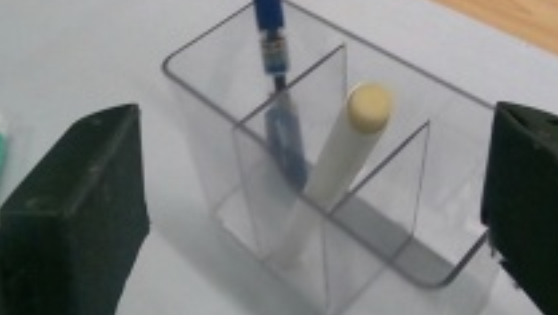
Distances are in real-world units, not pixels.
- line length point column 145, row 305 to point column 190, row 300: 2.1 cm
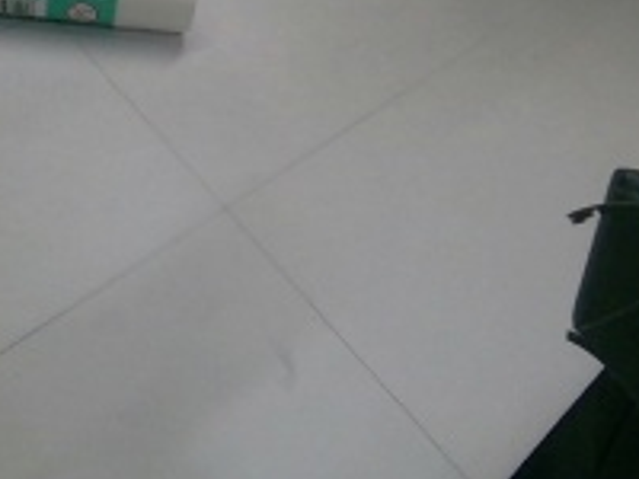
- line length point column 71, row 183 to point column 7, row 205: 1.9 cm
